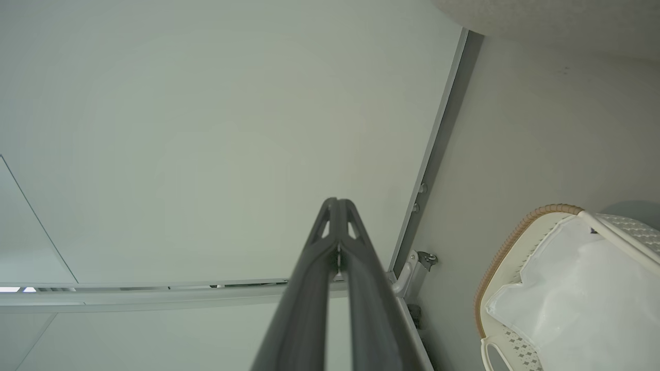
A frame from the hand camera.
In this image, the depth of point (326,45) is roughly 59.0 centimeters.
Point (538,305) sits 41.8 centimeters from the camera.
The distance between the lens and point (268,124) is 66.9 centimeters.
